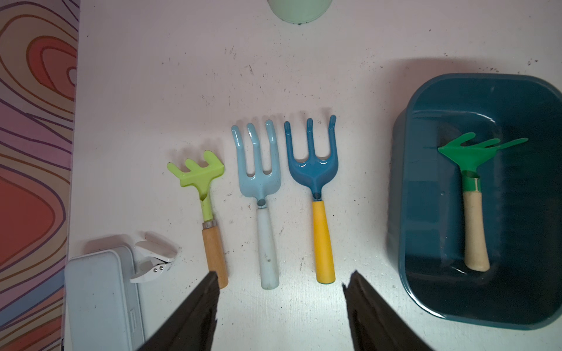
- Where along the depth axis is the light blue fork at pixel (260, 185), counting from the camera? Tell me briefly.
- Approximately 28.8 cm.
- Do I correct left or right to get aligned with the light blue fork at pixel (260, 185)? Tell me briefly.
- From what I can see, left.
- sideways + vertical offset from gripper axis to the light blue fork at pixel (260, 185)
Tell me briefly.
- Go 3.0 cm left and 5.8 cm down.
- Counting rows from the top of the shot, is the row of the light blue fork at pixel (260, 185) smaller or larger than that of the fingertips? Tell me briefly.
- The row number is smaller for the light blue fork at pixel (260, 185).
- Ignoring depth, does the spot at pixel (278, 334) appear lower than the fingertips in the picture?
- Yes.
